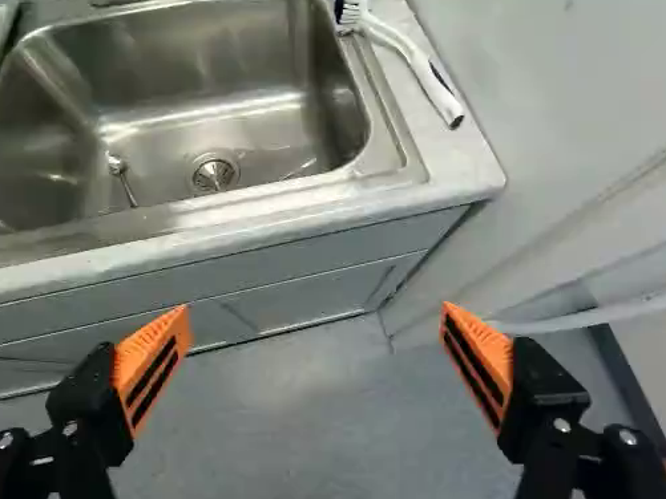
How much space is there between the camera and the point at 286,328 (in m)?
1.031

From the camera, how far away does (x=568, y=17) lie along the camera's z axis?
0.276 metres

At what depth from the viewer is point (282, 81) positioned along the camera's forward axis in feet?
2.202

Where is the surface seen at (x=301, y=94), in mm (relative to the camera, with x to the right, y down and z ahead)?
(-71, -343, 688)

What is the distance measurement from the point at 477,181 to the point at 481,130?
0.267 ft

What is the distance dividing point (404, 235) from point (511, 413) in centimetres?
37.2

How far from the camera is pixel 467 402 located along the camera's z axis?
111.6 centimetres

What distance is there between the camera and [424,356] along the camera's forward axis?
3.818 ft

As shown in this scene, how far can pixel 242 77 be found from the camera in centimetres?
64.5

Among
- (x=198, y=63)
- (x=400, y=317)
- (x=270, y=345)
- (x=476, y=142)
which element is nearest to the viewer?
(x=476, y=142)

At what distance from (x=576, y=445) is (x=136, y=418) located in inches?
6.24

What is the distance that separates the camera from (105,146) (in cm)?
61.2

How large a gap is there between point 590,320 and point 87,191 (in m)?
0.768

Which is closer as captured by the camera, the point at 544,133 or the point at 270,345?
the point at 544,133

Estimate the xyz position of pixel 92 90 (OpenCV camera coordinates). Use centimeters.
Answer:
(-46.7, -30.8, 57.2)

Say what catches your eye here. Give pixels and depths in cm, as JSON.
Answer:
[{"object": "sink basin", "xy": [194, 96], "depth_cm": 64.9}, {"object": "white-handled brush", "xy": [414, 60], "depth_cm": 45.0}]

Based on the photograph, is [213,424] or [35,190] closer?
[35,190]

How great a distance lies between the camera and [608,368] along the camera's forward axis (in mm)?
1181
